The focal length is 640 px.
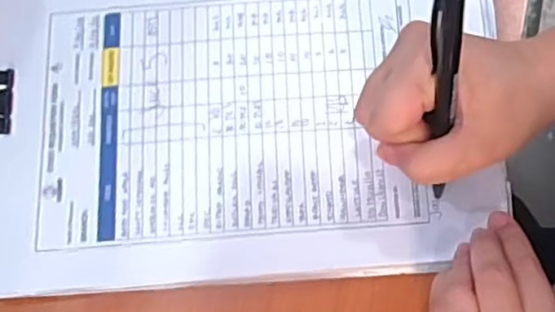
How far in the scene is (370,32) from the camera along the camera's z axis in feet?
1.277

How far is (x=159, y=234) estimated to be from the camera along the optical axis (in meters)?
0.370

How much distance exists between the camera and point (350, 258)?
35.0 centimetres

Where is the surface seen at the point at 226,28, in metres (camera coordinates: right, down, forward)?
(-0.028, -0.075, 0.402)

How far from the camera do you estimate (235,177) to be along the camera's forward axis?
37.1cm

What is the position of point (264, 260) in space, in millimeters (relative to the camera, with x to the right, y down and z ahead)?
(-6, 57, 356)

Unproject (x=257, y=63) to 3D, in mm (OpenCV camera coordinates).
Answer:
(-10, -54, 391)

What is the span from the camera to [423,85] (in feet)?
0.967

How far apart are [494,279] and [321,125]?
13.7 centimetres

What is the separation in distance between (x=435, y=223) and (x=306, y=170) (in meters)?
0.079

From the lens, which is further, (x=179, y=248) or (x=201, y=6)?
(x=201, y=6)

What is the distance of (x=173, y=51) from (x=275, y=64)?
6.1 centimetres

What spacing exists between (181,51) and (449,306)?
21.9 cm

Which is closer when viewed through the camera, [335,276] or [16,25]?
[335,276]

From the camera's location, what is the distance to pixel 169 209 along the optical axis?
1.223ft

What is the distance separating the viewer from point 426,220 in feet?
1.148

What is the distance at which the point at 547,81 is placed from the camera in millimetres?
305

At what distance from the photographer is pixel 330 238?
0.354 m

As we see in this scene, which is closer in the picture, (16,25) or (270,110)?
(270,110)

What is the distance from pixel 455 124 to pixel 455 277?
0.076 m
